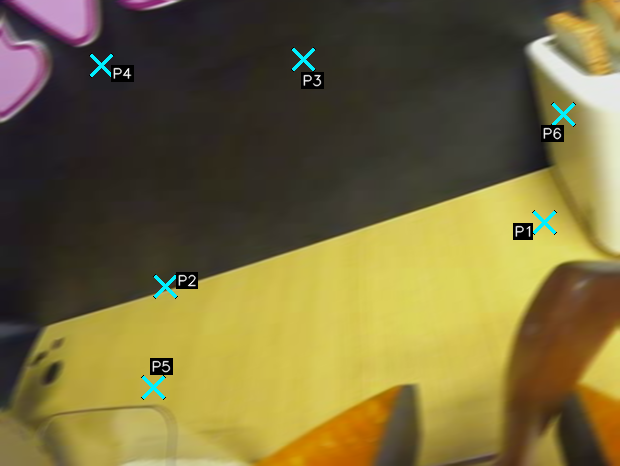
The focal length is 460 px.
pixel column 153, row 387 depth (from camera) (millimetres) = 474
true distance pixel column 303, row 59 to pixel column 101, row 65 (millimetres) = 186
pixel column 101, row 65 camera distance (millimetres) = 339
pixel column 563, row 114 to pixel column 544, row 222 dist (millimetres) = 135
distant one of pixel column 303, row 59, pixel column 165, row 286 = pixel column 165, row 286
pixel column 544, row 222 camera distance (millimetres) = 384
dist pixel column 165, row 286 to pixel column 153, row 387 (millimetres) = 176
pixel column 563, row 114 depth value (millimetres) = 295
